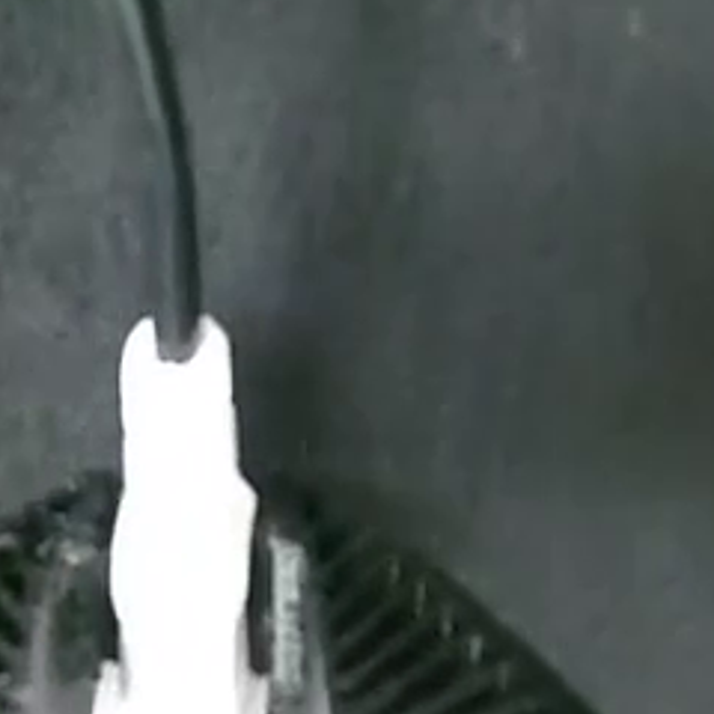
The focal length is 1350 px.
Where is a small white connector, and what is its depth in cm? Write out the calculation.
Location: (179, 712)
Edges: (112, 570), (248, 581)
Size in pixels = sqrt((248 - 112)**2 + (581 - 570)**2) = 136 px
Actual size ~ 1.2 cm
Distance = focal length * actual size / size in pixels = 1350 * 1.2 / 136 = 11.9 cm
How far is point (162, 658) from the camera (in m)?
0.117
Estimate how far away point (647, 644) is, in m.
0.136
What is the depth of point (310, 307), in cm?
11.8
